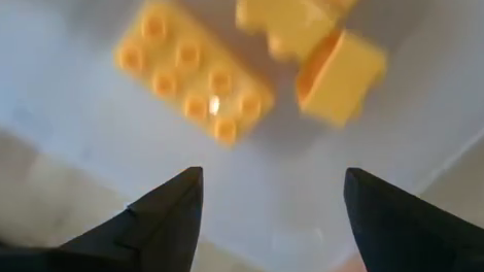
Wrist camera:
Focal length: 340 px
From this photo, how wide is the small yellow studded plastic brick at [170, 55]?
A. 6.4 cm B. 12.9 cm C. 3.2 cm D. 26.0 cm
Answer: C
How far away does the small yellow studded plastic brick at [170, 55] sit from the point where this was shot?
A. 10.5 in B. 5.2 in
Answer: B
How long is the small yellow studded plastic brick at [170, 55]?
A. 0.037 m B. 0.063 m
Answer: B
